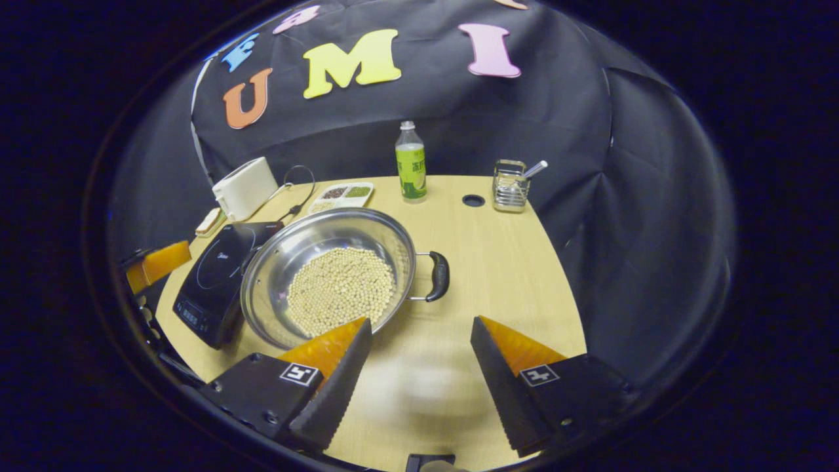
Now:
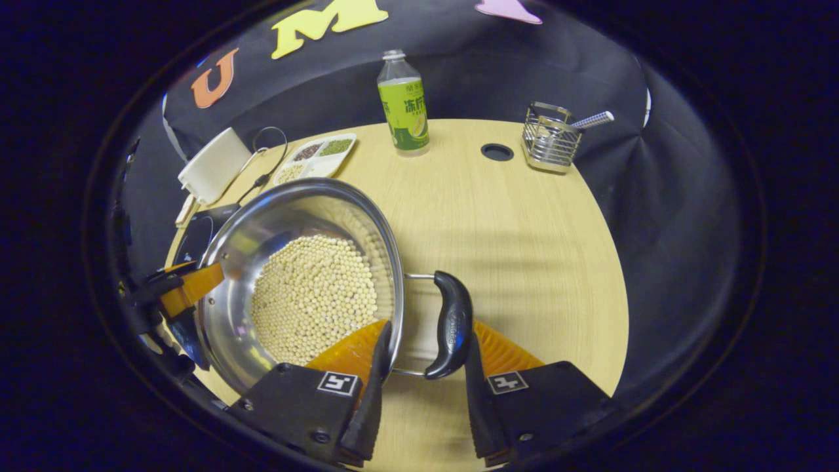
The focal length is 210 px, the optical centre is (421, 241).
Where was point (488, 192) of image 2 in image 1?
[465, 228]
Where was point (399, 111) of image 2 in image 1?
[408, 170]
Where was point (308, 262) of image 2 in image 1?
[342, 263]
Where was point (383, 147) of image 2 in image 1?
[393, 196]
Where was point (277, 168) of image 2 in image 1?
[307, 202]
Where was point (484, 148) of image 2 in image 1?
[464, 198]
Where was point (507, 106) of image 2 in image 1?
[486, 160]
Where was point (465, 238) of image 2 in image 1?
[447, 254]
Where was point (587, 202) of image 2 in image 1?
[539, 231]
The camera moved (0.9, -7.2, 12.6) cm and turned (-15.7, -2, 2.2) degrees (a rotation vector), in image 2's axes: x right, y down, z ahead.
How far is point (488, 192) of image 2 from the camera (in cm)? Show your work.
Match in image 1: (465, 228)
Lens distortion: too large to triangulate
Depth by eye ≈ 26.8 cm
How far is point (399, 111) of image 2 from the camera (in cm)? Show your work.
Match in image 1: (408, 170)
Lens distortion: too large to triangulate
Depth by eye ≈ 24.7 cm
